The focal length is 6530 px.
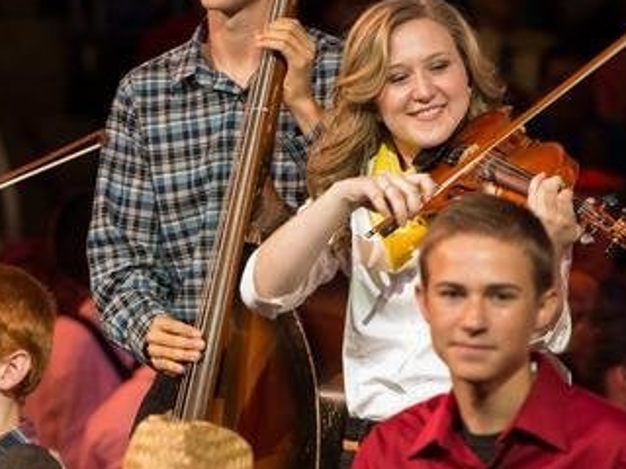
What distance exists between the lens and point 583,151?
20746mm

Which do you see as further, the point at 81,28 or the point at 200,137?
the point at 81,28

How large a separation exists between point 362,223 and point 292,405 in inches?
15.6

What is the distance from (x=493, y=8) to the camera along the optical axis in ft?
72.6

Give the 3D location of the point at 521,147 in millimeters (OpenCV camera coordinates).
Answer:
(352, -147, 11038)

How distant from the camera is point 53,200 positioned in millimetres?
22613

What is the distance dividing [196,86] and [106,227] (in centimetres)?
32

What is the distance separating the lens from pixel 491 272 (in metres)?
9.66

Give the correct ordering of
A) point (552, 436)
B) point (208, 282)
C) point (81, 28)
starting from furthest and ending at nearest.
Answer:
point (81, 28), point (208, 282), point (552, 436)

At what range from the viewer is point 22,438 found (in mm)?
11128

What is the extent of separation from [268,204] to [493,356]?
7.69 feet

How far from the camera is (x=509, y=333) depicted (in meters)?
9.66

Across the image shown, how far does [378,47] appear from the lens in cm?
1151

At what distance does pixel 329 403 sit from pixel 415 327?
478 mm

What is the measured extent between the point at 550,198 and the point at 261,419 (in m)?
1.17

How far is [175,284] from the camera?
1238 cm

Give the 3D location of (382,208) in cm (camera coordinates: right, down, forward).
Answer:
(11, -4, 1068)

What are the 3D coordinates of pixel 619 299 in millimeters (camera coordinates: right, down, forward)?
(770, 165, 16419)

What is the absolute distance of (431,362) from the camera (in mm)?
11304

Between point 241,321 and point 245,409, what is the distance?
16 centimetres

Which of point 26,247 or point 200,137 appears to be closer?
point 200,137

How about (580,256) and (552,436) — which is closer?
(552,436)

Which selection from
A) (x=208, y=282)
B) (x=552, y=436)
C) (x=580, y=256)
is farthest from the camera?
(x=580, y=256)
